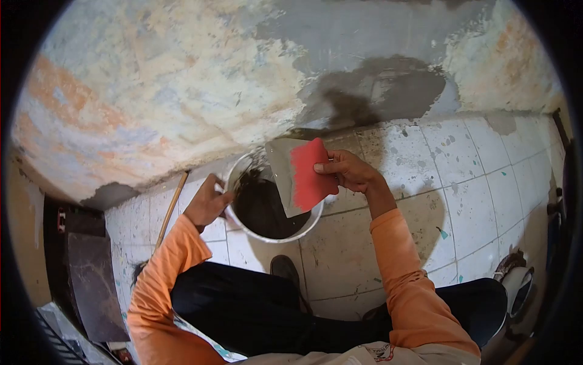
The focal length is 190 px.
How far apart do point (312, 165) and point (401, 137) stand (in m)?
0.490

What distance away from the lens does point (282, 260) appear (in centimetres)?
61.1

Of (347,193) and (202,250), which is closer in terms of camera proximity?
(202,250)

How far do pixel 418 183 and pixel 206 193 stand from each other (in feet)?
2.264

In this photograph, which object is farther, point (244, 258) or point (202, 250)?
point (244, 258)

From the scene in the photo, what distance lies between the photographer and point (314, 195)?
41.2 centimetres

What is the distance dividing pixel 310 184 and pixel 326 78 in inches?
11.39

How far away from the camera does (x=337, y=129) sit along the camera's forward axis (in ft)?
2.361

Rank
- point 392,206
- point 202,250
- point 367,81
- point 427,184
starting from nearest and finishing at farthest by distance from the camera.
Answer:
1. point 202,250
2. point 392,206
3. point 367,81
4. point 427,184

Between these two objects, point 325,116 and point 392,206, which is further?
point 325,116

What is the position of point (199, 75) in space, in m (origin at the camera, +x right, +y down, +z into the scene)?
(-0.222, -0.262, 0.344)

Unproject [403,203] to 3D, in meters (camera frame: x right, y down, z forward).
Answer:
(0.398, 0.060, 0.593)

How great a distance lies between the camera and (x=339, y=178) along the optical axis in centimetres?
43.1

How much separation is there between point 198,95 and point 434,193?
2.796 feet

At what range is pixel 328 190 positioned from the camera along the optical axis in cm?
41.8

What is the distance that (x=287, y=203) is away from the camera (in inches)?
15.85

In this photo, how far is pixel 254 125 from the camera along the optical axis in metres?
0.611

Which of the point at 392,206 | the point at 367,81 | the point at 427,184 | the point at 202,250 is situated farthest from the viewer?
the point at 427,184

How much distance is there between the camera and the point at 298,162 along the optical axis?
1.363 feet

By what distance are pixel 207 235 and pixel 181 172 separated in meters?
0.366

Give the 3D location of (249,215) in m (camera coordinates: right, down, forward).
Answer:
(-0.151, 0.099, 0.634)

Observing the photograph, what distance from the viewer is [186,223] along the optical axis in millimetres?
291

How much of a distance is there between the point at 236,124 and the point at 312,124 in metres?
0.266
